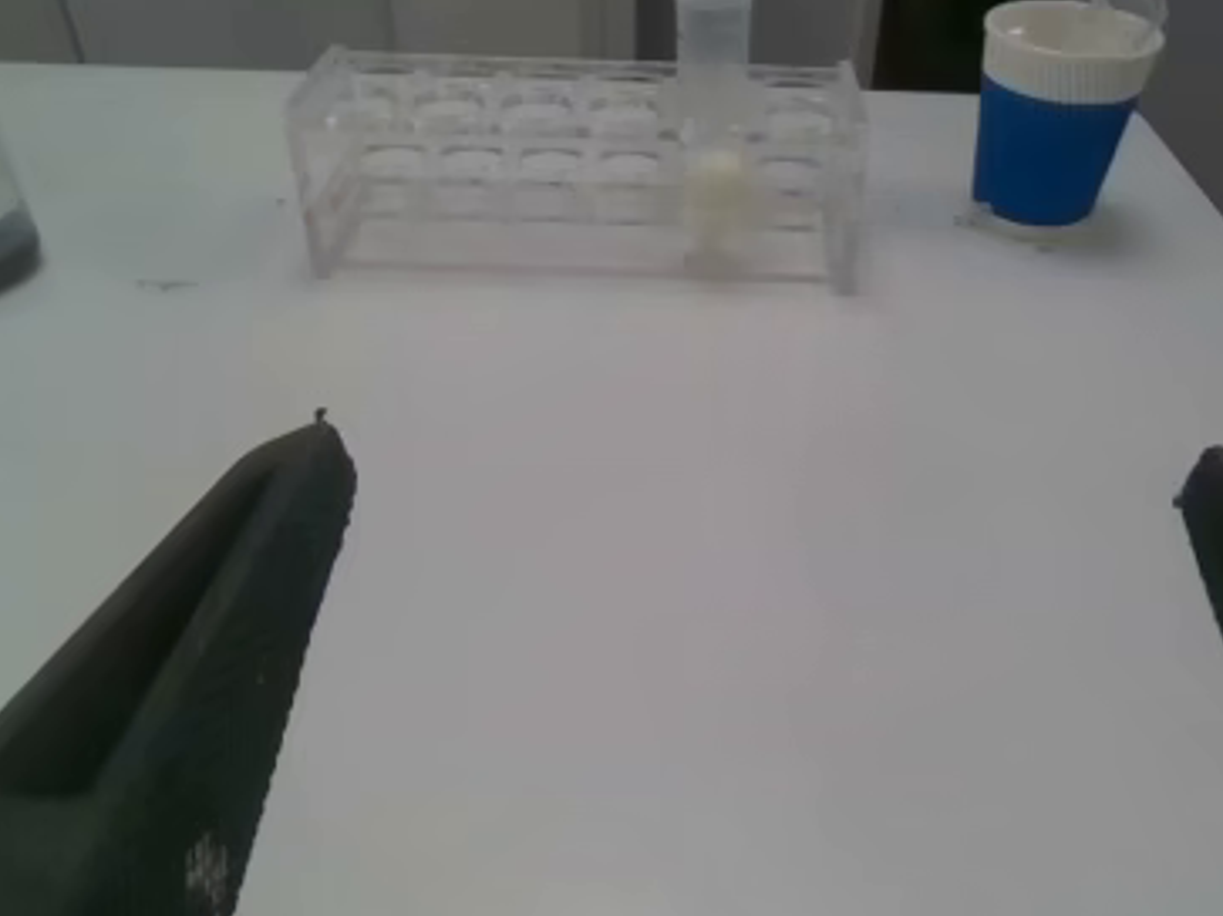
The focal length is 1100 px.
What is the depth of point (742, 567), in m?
0.348
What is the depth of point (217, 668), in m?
0.091
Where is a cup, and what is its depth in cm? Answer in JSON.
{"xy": [1069, 48], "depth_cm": 50.3}
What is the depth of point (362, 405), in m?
0.409
